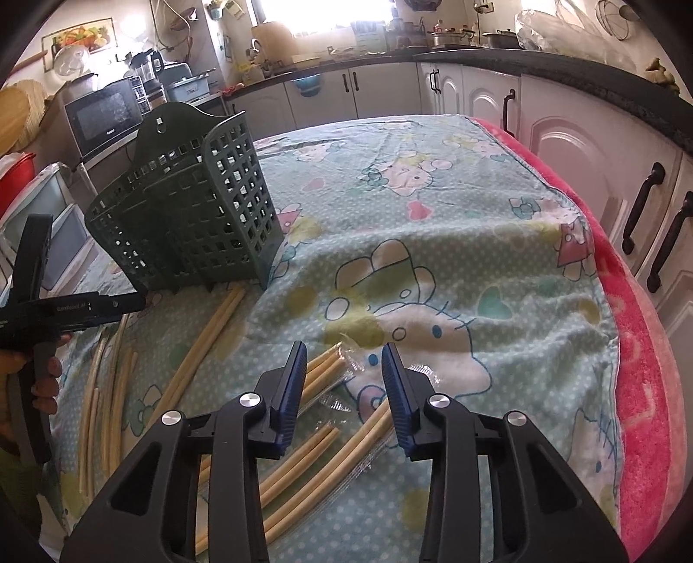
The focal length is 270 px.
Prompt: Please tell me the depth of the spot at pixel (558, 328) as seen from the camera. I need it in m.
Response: 0.126

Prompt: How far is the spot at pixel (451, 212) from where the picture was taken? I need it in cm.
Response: 22.0

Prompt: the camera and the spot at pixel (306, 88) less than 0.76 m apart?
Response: No.

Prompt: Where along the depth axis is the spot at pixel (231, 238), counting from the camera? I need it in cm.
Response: 17.4

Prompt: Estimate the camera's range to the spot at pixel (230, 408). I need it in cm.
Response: 6.9

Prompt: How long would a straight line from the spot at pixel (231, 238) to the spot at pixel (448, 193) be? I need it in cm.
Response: 20.5

